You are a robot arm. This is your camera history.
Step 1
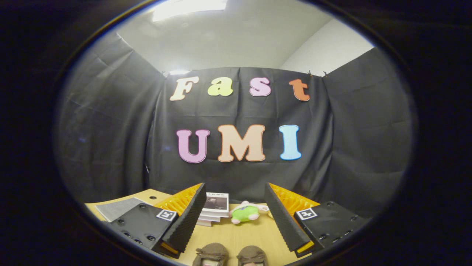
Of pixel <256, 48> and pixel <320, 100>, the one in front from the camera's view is pixel <320, 100>.
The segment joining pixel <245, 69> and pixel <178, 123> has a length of 927mm.
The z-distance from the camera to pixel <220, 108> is 1004mm.
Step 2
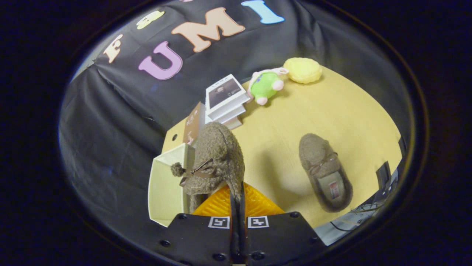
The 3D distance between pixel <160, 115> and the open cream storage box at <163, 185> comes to 761mm.
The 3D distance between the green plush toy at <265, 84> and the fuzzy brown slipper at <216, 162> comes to 392mm.
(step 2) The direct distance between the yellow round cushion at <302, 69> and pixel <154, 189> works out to 739mm.
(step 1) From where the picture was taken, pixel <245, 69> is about 1102mm away.
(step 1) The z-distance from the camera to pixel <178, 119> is 1003mm.
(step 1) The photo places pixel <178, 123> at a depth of 995mm.
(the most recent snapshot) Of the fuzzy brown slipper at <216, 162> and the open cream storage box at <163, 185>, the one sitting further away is the open cream storage box.
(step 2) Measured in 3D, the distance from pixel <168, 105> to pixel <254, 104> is 696mm.
